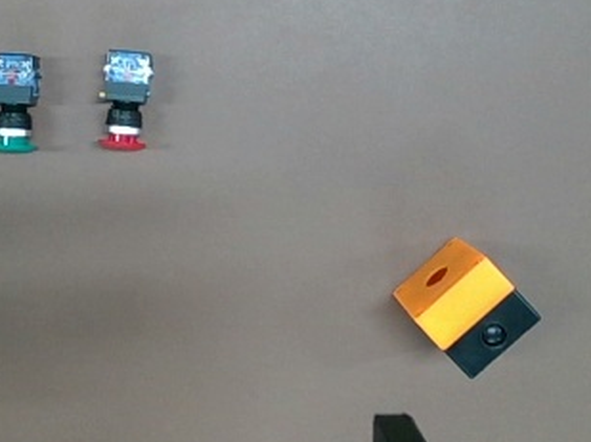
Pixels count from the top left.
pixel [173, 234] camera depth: 62.2 cm
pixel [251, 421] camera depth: 66.2 cm
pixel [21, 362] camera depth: 62.9 cm
